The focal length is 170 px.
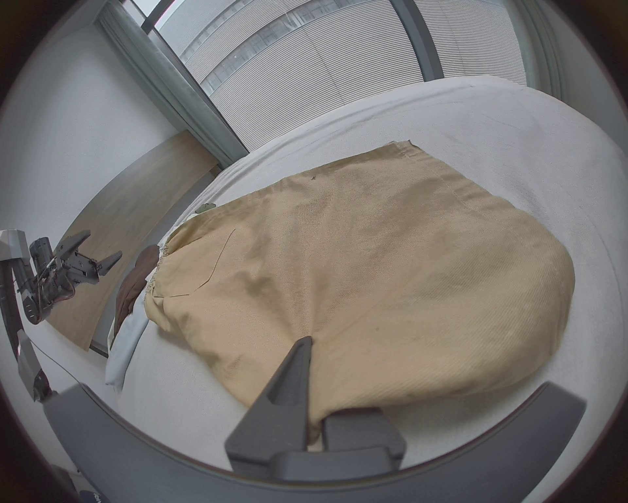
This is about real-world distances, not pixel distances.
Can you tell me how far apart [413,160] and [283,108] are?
120.0 cm

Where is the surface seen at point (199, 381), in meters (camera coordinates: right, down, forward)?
(-0.112, 0.127, 0.120)

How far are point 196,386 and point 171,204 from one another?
1.131 m

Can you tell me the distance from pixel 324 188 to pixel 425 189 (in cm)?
9.8

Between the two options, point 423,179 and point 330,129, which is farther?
point 330,129

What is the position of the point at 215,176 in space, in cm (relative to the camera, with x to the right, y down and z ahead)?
(-80.8, -62.3, 120.7)

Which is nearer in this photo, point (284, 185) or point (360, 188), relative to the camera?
point (360, 188)

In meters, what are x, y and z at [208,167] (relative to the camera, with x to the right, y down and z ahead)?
(-0.802, -0.649, 1.089)

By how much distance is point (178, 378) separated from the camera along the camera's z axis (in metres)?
0.134

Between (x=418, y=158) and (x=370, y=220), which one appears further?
(x=418, y=158)

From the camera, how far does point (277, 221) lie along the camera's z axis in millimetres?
160

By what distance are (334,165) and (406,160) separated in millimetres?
86

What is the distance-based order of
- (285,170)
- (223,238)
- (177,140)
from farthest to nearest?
(177,140), (285,170), (223,238)

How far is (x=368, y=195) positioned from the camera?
13.0 centimetres

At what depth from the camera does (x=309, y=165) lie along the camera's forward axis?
289 mm

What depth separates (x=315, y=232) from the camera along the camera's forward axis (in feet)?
0.436

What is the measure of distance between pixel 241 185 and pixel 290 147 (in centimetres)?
18.9

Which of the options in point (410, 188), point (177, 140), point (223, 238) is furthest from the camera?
point (177, 140)

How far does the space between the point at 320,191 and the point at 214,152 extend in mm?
1389

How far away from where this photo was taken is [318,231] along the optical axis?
132 mm

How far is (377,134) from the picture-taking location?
0.812 ft

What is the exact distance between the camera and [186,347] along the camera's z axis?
0.159 meters

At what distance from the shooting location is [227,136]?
39.33 inches
